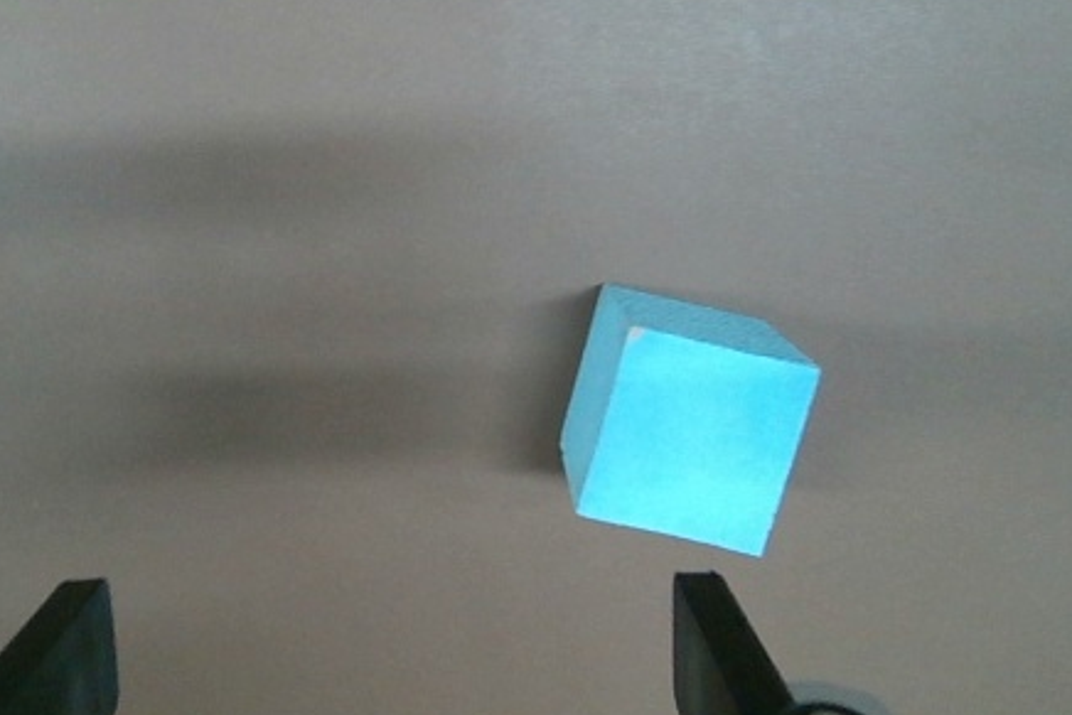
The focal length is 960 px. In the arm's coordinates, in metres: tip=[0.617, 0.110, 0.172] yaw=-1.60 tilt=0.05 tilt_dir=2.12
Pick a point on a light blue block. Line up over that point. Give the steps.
Light blue block: at (692, 423)
Spot straight below the gripper: (444, 339)
Error right in the picture ≈ 0.075 m
Error up in the picture ≈ -0.012 m
Picture right, in the arm's axes = (cos(yaw), sin(yaw)) = (cos(-1.60), sin(-1.60)) = (-0.029, -1.000)
Picture up, in the arm's axes = (-sin(yaw), cos(yaw)) = (1.000, -0.029)
Move = error right × picture right + error up × picture up = 0.075 × (-0.029, -1.000) + (-0.012) × (1.000, -0.029) = (-0.014, -0.075) m
Target = tip + move = (0.617, 0.110) + (-0.014, -0.075) = (0.603, 0.035) m
Distance to move = √((-0.014)² + (-0.075)²) = 0.076 m
Lined up before the move (within 0.02 m)? 0.076 ≥ 0.02, so no
